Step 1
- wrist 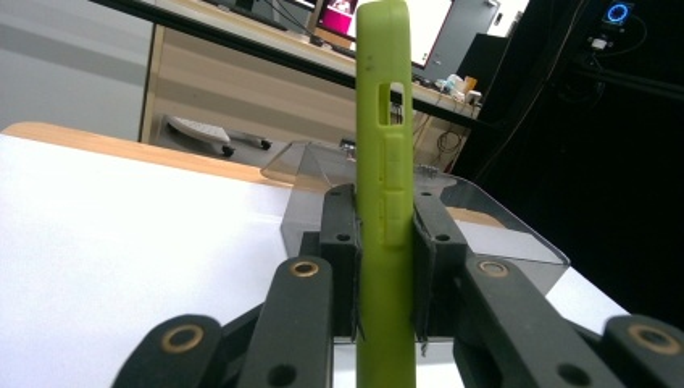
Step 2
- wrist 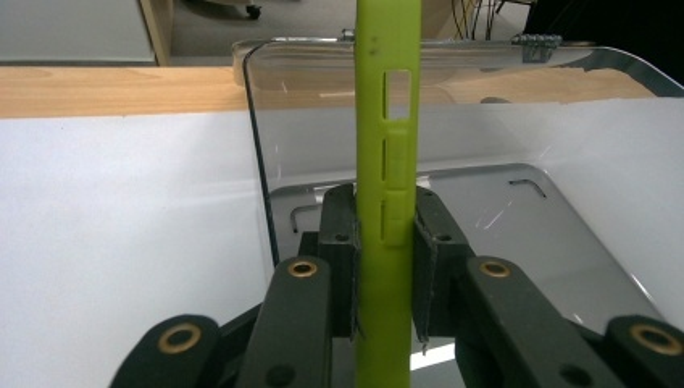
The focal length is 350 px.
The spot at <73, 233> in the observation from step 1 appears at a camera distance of 26.8cm.
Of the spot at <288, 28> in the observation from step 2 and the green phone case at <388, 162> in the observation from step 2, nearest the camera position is the green phone case at <388, 162> in the observation from step 2.
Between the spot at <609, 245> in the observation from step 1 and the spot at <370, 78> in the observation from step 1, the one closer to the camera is the spot at <370, 78> in the observation from step 1.
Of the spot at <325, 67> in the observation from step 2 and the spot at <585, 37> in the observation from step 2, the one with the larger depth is the spot at <585, 37> in the observation from step 2.
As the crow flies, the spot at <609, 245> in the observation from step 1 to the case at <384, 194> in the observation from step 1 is 148.4cm.
